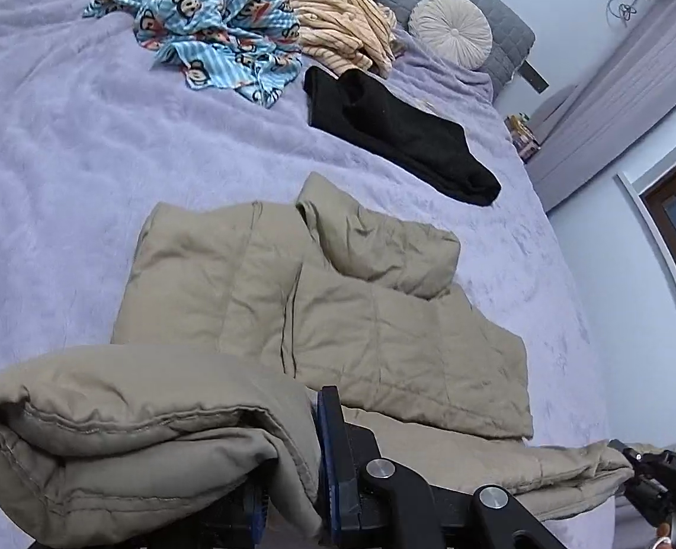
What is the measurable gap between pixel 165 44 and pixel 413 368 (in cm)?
60.1

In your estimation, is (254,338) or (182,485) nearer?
(182,485)

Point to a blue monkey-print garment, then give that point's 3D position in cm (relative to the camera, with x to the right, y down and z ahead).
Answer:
[210, 35], at (-22.9, -47.2, 56.9)

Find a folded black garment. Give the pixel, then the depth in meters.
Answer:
(401, 135), 0.726 meters

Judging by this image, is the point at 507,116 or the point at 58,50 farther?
the point at 507,116

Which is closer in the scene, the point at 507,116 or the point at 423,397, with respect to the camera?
the point at 423,397

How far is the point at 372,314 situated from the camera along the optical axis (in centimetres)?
40.3

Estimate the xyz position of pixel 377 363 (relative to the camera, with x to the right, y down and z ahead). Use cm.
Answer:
(4.2, 9.2, 37.2)

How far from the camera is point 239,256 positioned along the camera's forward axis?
34.9cm

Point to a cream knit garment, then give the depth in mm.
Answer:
(346, 18), 836 mm

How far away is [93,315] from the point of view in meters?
0.279

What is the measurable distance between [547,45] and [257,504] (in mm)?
2307

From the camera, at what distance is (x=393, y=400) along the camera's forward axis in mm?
365

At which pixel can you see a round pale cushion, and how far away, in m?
[451,31], 1.227 m

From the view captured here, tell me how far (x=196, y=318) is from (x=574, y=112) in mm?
2122

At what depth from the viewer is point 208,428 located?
2.49 inches

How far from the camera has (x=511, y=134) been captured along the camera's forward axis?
6.064ft

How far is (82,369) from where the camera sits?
0.060 meters

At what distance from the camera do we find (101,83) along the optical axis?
0.423 m

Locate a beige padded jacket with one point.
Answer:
[342, 307]

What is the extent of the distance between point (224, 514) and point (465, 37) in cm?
169.7

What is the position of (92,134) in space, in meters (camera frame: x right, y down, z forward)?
(-0.312, -0.192, 0.373)
